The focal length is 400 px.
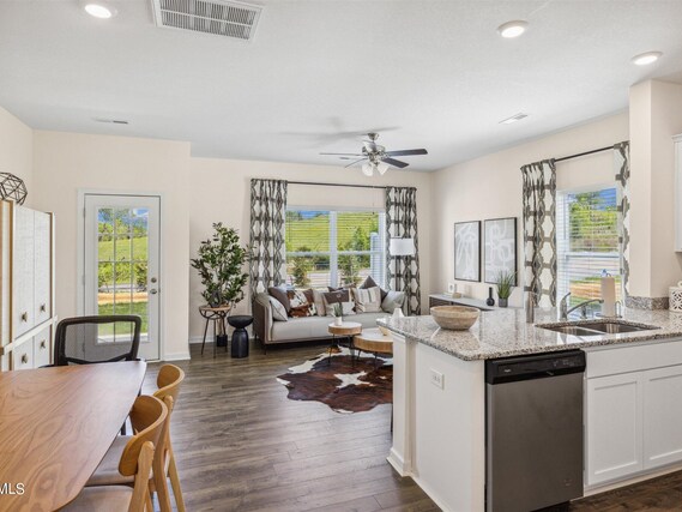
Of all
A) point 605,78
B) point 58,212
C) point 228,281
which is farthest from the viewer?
point 228,281

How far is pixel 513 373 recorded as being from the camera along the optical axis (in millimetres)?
1999

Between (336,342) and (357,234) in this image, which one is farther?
(357,234)

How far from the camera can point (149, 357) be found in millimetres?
5081

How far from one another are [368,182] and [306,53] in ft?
13.9

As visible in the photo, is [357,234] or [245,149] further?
[357,234]

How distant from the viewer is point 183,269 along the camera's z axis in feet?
17.1

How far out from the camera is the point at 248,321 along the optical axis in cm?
538

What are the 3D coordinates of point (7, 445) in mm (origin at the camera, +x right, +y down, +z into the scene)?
(-1122, 638, 1354)

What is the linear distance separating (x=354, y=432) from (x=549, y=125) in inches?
152

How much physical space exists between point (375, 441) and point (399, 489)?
0.60 metres

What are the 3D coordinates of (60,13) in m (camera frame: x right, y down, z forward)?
(-1.66, -1.43, 2.38)

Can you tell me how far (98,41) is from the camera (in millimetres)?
2688

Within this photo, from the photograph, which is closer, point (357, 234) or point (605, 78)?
point (605, 78)

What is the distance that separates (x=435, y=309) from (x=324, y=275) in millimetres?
4353

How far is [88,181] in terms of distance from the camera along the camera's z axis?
4.85m

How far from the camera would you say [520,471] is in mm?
2027

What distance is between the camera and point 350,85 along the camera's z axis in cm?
337

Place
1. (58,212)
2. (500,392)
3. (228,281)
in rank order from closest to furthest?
(500,392), (58,212), (228,281)

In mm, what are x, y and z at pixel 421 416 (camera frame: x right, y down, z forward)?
(487, 973, 2407)

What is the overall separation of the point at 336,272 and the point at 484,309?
2593 mm

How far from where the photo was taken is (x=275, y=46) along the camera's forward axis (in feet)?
8.90

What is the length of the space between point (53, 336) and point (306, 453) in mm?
2831
